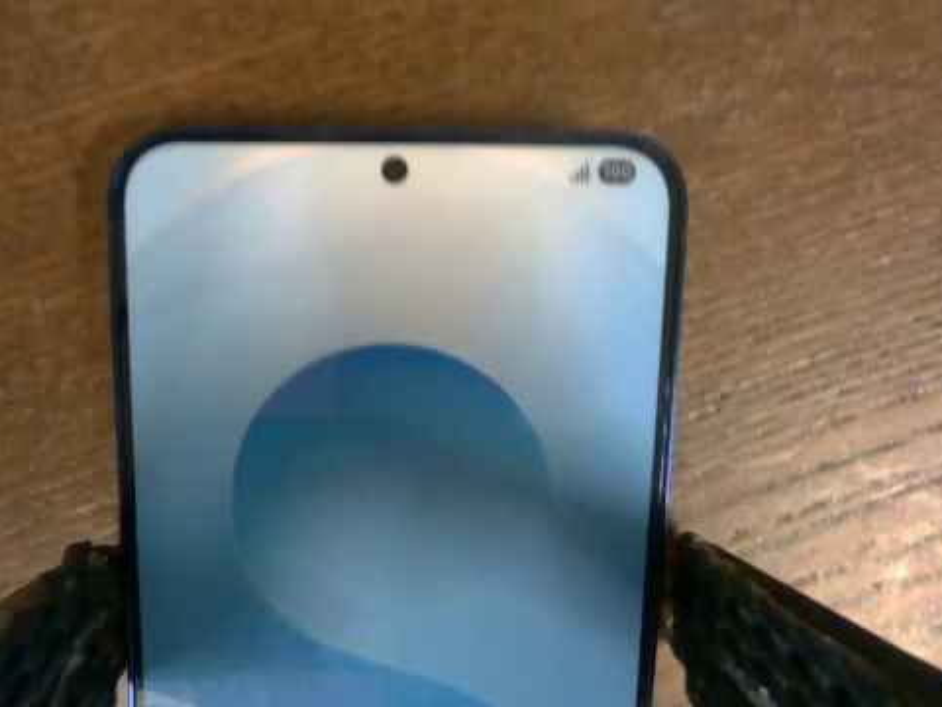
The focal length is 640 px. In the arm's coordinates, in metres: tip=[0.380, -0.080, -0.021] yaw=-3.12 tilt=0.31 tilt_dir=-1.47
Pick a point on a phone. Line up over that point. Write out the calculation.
Phone: at (397, 433)
Going straight down, the gripper lands at: (400, 580)
Gap right in the image ≈ 0.000 m
Gap up in the image ≈ 0.025 m
Image right, in the arm's axes = (cos(yaw), sin(yaw)) = (cos(-3.12), sin(-3.12)) = (-1.000, -0.022)
Image up, in the arm's axes = (-sin(yaw), cos(yaw)) = (0.022, -1.000)
Move = gap right × image right + gap up × image up = 0.000 × (-1.000, -0.022) + 0.025 × (0.022, -1.000) = (0.001, -0.025) m
Goal = tip + move = (0.380, -0.080) + (0.001, -0.025) = (0.381, -0.105) m
Length of the move = √(0.001² + (-0.025)²) = 0.025 m
Lined up already (within 0.02 m)? 0.025 ≥ 0.02, so no
